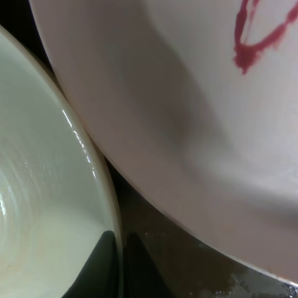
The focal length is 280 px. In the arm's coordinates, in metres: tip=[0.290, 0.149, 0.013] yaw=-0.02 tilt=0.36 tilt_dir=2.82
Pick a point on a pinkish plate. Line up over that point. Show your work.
Pinkish plate: at (261, 117)
Spot straight below the gripper: (138, 210)
Offset right in the picture ≈ 0.039 m
Offset up in the picture ≈ 0.043 m
Picture right, in the arm's axes = (cos(yaw), sin(yaw)) = (cos(-0.02), sin(-0.02)) = (1.000, -0.020)
Picture up, in the arm's axes = (-sin(yaw), cos(yaw)) = (0.020, 1.000)
Move = offset right · picture right + offset up · picture up = 0.039 · (1.000, -0.020) + 0.043 · (0.020, 1.000) = (0.040, 0.042) m
Target = tip + move = (0.290, 0.149) + (0.040, 0.042) = (0.330, 0.191) m
Distance to move = √(0.040² + 0.042²) = 0.058 m
Lined up before the move (within 0.02 m)? 0.058 ≥ 0.02, so no
